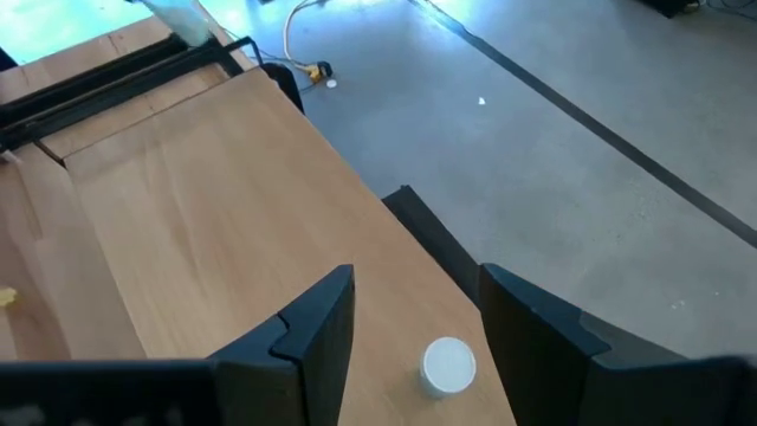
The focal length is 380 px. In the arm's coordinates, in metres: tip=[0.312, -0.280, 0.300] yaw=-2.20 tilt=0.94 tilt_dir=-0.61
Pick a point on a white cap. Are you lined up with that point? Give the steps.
White cap: pixel (447, 361)
Where the gripper would land if lowered straight down: (405, 380)
Offset right in the image ≈ 0.019 m
Offset up in the image ≈ -0.002 m
Image right, in the arm's axes = (cos(yaw), sin(yaw)) = (cos(-2.20), sin(-2.20)) = (-0.589, -0.808)
Image up, in the arm's axes = (-sin(yaw), cos(yaw)) = (0.808, -0.589)
Move = offset right × image right + offset up × image up = 0.019 × (-0.589, -0.808) + (-0.002) × (0.808, -0.589) = (-0.013, -0.014) m
Goal = tip + move = (0.312, -0.280) + (-0.013, -0.014) = (0.299, -0.294) m
Length of the move = √((-0.013)² + (-0.014)²) = 0.019 m
Lined up (within 0.02 m)? 0.019 < 0.02, so yes
